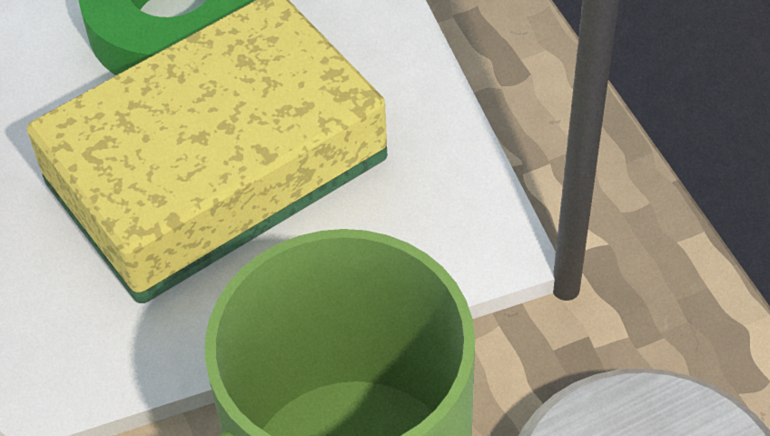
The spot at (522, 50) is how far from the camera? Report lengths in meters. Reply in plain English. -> The depth is 0.590 metres.
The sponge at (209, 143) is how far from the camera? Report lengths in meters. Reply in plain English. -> 0.515 metres.
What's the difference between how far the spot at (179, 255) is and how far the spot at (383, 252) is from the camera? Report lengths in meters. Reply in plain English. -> Around 0.070 metres, I think.
